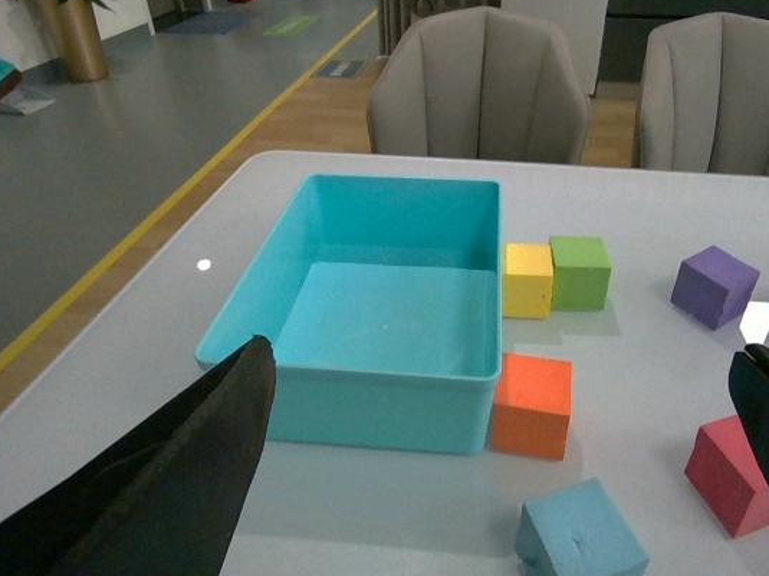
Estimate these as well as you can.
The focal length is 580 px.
| the light sky-blue foam cube @ <572, 532> offset from gripper (L/R) | 7.2 cm to the right |
| lateral correction for the orange foam cube @ <531, 411> | 5.8 cm to the right |
| fingertips to the orange foam cube @ <531, 411> along approach axis | 24.4 cm |
| fingertips to the light sky-blue foam cube @ <572, 532> along approach axis | 14.4 cm |
